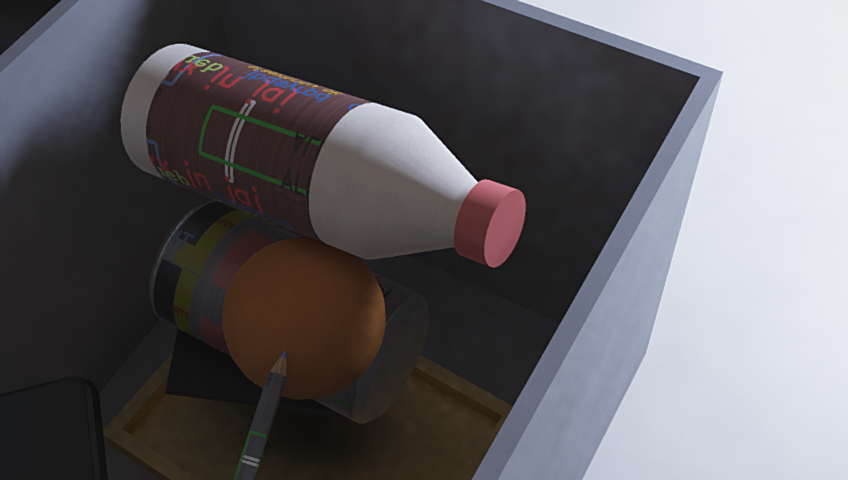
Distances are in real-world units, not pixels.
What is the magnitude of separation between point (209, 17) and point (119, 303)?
0.159 meters

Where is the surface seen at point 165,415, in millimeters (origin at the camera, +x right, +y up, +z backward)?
(-140, -95, -565)

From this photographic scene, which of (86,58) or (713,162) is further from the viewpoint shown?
(713,162)

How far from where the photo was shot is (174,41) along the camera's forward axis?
1.684 feet

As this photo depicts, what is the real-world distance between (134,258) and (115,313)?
0.105ft

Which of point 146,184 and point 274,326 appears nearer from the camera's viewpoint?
point 274,326

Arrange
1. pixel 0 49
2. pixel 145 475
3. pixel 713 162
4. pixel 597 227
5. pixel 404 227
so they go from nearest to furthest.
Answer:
pixel 404 227
pixel 597 227
pixel 145 475
pixel 713 162
pixel 0 49

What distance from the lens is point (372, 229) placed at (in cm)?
38.9

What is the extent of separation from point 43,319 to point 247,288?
0.504 feet

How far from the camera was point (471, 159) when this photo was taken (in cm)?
52.1

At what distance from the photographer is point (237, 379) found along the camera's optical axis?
0.502m

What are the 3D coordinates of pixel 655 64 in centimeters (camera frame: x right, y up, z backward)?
(9.1, 6.9, -41.2)

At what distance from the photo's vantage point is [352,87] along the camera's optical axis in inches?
20.75

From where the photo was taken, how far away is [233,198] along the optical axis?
423 millimetres

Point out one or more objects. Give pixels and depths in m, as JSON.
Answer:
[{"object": "ball", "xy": [304, 316], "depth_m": 0.398}]

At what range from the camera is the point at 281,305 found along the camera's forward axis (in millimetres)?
399

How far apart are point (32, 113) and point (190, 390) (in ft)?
0.465

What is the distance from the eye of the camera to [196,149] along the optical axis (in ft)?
1.376
